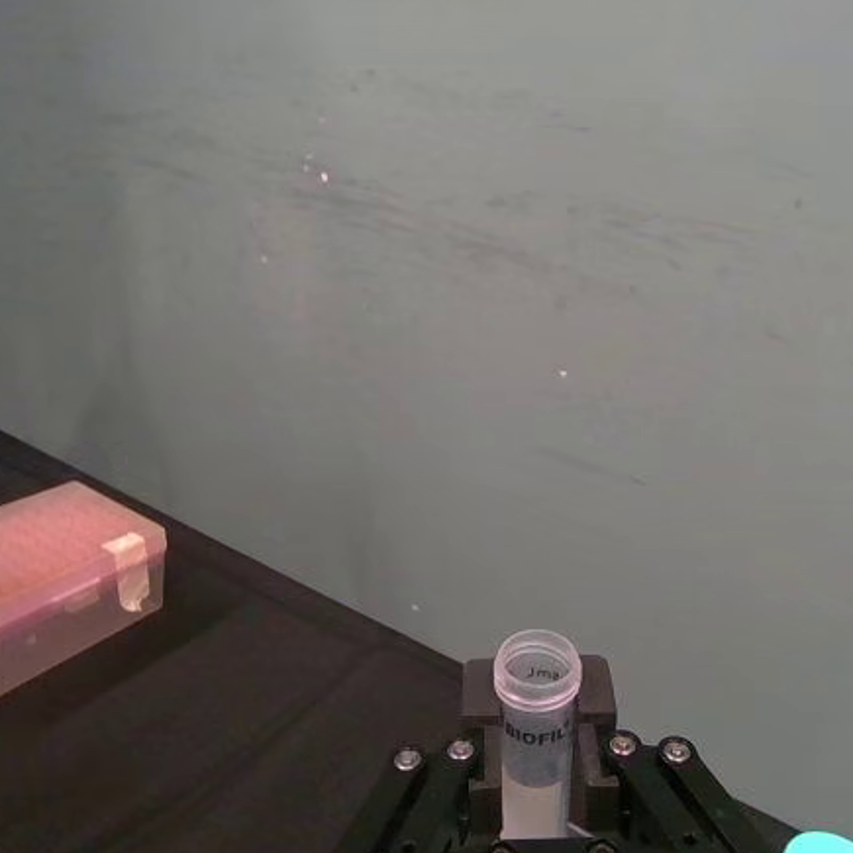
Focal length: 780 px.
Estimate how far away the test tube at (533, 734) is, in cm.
14.7
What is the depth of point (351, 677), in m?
0.430
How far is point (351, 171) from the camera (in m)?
0.806
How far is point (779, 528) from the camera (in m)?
0.711
